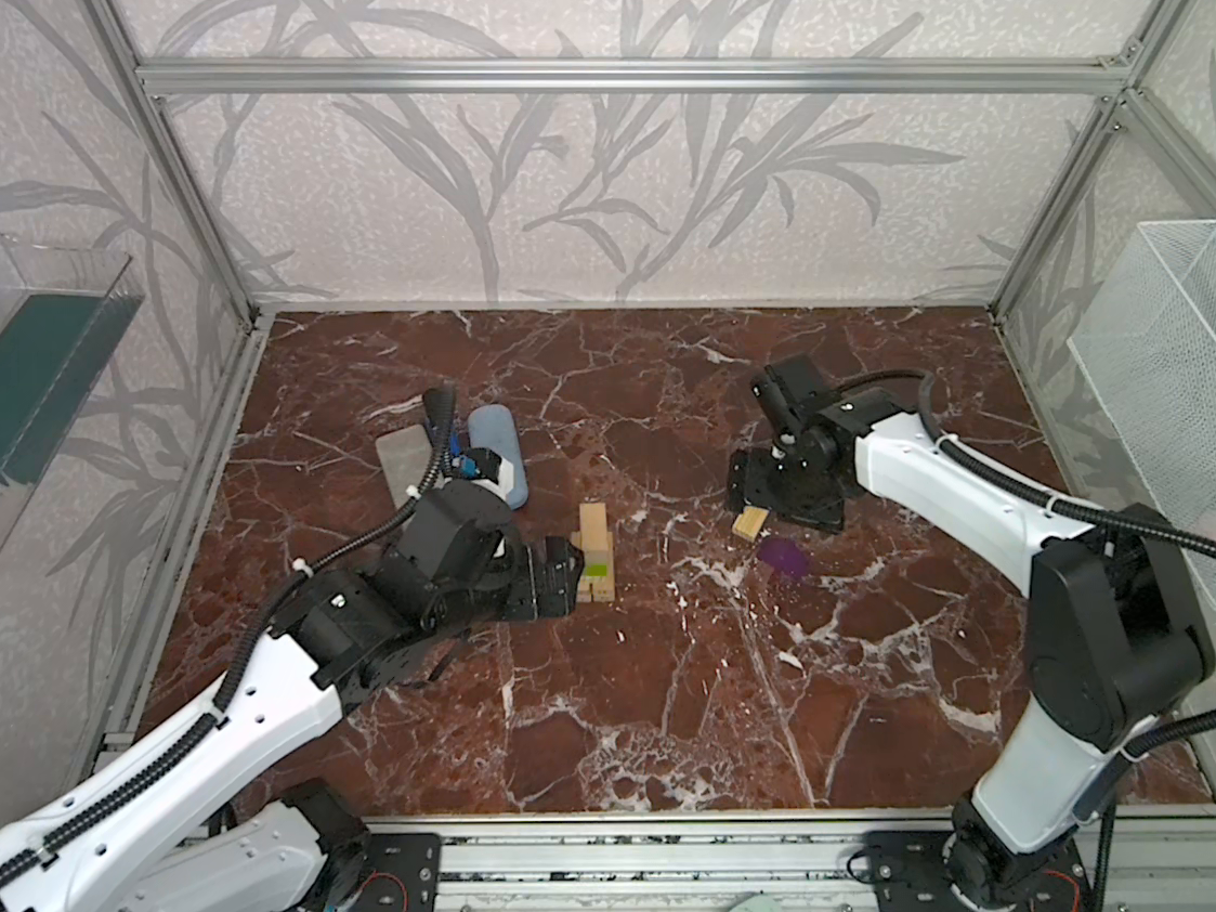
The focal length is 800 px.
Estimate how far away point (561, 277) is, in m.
1.245
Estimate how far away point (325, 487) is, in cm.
103.9
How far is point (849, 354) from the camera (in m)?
1.191
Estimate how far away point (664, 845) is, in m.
0.784
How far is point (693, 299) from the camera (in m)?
1.270
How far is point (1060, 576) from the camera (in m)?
0.471
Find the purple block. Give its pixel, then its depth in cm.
(785, 555), 95.5 cm
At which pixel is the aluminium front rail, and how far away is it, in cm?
(569, 869), 76.8 cm
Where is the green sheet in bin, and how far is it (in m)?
(25, 399), 0.647 m
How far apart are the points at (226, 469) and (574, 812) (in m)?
0.620
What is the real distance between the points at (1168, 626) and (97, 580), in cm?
102.8
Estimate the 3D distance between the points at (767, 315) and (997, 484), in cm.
71.1
